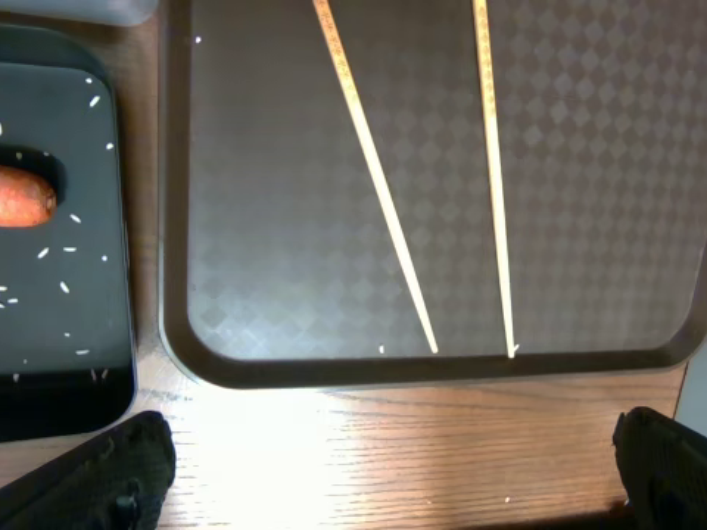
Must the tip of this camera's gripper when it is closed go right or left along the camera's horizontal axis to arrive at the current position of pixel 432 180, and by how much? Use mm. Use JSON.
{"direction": "right", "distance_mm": 43}

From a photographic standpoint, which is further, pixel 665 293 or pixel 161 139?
pixel 665 293

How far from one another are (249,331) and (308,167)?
0.104m

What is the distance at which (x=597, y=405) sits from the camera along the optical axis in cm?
36.9

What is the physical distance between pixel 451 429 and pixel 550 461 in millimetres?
100

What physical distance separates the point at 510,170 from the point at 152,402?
263 mm

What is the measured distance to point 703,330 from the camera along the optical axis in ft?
1.196

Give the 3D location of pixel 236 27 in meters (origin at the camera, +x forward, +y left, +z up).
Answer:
(0.253, 0.060, 0.124)

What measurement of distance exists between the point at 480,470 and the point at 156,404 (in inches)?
9.24

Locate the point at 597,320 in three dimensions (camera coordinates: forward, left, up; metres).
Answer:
(0.350, -0.186, -0.042)

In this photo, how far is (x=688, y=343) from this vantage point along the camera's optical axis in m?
0.366

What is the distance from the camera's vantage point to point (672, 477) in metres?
0.073

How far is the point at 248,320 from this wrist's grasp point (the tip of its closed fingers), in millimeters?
207

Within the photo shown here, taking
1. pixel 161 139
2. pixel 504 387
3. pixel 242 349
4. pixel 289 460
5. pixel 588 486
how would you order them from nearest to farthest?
pixel 161 139
pixel 242 349
pixel 289 460
pixel 504 387
pixel 588 486

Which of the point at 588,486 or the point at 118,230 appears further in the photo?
the point at 588,486

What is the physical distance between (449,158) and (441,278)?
7.8cm

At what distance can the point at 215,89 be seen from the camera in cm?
25.7

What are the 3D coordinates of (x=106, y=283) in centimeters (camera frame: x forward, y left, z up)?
(26.5, 13.1, -1.0)

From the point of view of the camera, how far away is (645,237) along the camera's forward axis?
34.3cm

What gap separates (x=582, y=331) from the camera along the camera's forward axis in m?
0.350

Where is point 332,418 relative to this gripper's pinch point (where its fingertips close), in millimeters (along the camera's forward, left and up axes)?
(223, 20, -68)

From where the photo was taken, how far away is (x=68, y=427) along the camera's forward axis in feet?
0.886

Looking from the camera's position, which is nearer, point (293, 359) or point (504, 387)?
point (293, 359)

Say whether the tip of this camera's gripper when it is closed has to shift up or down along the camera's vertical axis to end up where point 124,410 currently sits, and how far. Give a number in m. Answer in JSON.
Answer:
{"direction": "down", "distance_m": 0.046}

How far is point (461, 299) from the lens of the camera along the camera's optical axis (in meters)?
0.319

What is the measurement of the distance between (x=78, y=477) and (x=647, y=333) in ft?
1.317

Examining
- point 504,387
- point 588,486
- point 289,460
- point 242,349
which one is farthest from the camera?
point 588,486
